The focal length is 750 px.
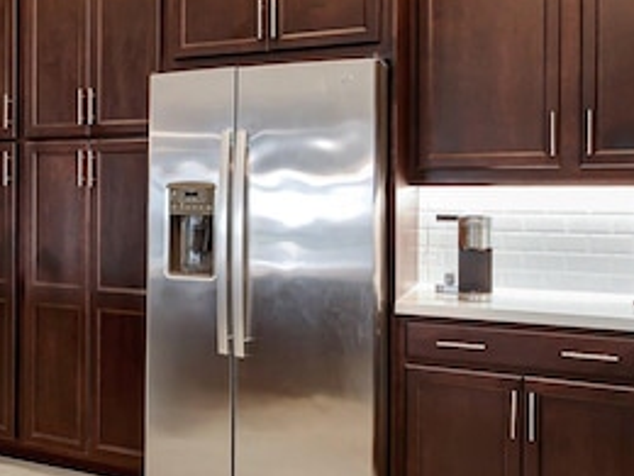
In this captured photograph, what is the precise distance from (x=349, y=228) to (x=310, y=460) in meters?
0.83

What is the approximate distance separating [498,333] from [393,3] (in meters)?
1.20

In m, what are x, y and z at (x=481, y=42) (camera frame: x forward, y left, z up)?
(2.95, -0.58, 0.73)

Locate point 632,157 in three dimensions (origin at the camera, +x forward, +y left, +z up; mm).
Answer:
(2876, -1044, 285)

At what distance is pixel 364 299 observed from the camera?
105 inches

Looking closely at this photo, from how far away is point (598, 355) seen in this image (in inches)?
106

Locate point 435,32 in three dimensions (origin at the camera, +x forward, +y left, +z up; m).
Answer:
(2.97, -0.42, 0.78)

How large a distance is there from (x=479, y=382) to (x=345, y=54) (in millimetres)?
1241

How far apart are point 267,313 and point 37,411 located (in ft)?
4.24

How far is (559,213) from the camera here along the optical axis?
10.6ft

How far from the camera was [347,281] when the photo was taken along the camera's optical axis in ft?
8.78

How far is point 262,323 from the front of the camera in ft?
9.05

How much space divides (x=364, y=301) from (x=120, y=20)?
61.2 inches

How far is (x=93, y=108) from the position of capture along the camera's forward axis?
311 cm

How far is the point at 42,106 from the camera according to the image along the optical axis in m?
3.18

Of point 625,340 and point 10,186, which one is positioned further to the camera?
point 10,186

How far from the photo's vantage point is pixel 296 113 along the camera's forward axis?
267 cm

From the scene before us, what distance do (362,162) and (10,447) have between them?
2.12m

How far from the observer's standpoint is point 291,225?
2707 millimetres

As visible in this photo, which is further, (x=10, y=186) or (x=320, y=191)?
(x=10, y=186)

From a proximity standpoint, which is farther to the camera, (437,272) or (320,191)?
(437,272)
